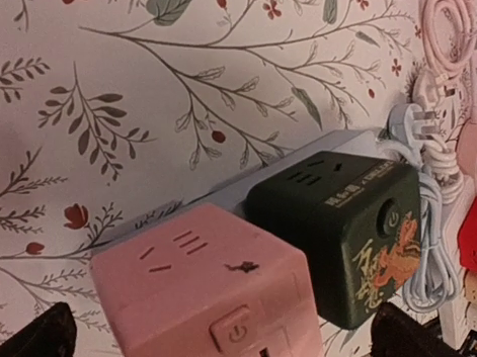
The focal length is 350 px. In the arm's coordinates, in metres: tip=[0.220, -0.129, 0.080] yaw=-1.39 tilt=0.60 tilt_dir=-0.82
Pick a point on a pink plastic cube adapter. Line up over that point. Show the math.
Pink plastic cube adapter: pixel (207, 296)
Going straight down, the gripper lands at: (224, 329)
Error right in the image ≈ -0.006 m
Error up in the image ≈ 0.015 m
Image right, in the arm's axes = (cos(yaw), sin(yaw)) = (cos(-1.39), sin(-1.39)) = (0.180, -0.984)
Image up, in the arm's axes = (-sin(yaw), cos(yaw)) = (0.984, 0.180)
Move = error right · image right + error up · image up = -0.006 · (0.180, -0.984) + 0.015 · (0.984, 0.180) = (0.014, 0.009) m
Goal = tip + move = (0.220, -0.129) + (0.014, 0.009) = (0.234, -0.120) m
Distance to move = √(0.014² + 0.009²) = 0.017 m
Lined up to begin with (within 0.02 m)? 0.017 < 0.02, so yes
